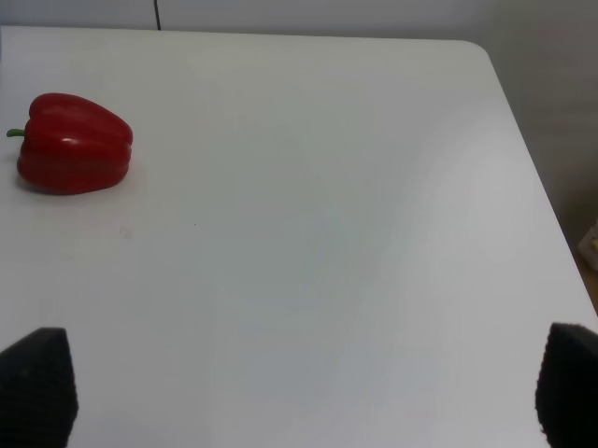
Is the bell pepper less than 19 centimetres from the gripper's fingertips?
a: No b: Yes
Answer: a: No
